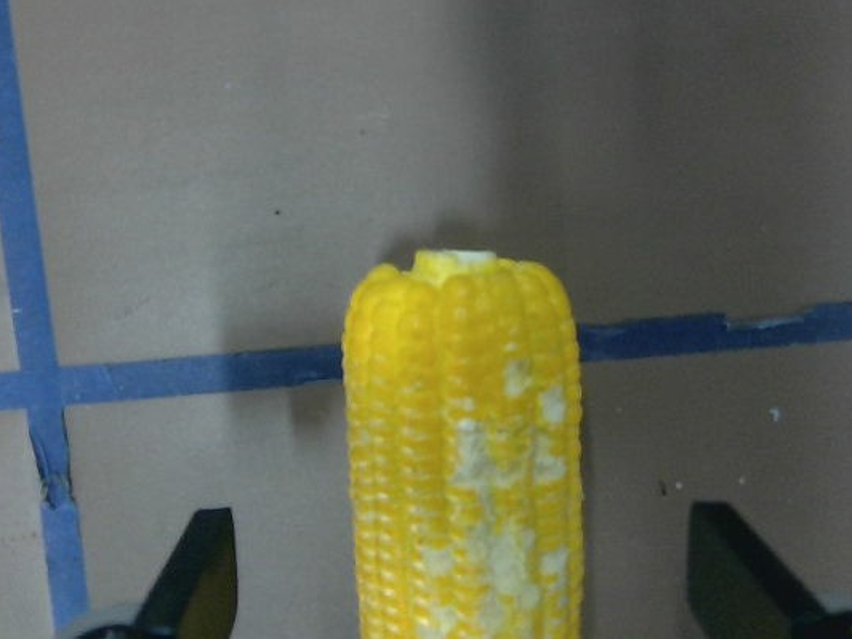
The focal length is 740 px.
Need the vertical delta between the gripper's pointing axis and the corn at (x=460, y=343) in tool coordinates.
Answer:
Jog 4.3 centimeters up.
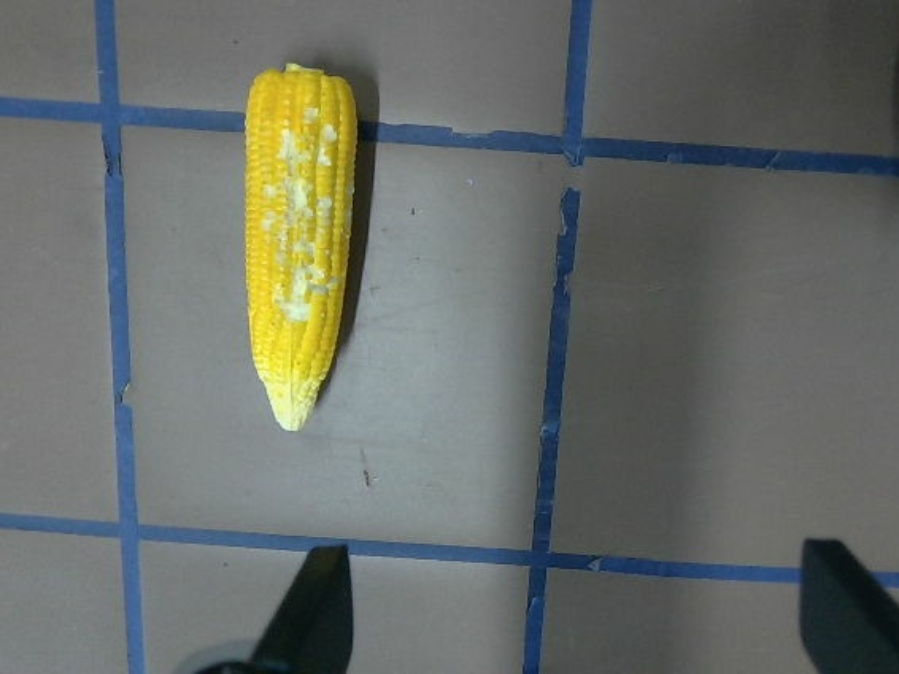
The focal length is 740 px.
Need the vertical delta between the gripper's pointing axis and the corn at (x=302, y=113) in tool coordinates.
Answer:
Jog 11.9 centimeters up.
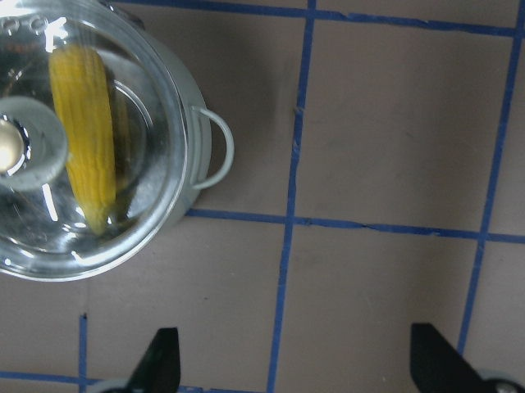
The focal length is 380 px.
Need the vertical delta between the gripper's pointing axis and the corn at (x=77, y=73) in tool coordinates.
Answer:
Jog 14.8 centimeters up.
